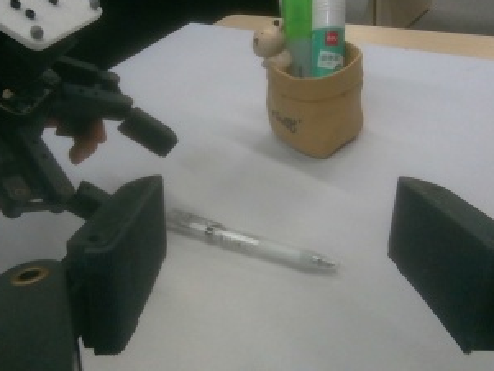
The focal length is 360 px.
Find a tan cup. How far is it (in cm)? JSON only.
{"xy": [314, 104], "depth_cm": 26.7}
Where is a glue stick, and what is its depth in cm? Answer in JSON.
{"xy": [329, 0], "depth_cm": 26.7}
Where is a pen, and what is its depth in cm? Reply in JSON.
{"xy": [186, 224], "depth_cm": 27.5}
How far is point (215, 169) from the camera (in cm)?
32.4
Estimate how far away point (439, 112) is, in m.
0.316
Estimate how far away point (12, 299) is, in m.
0.059
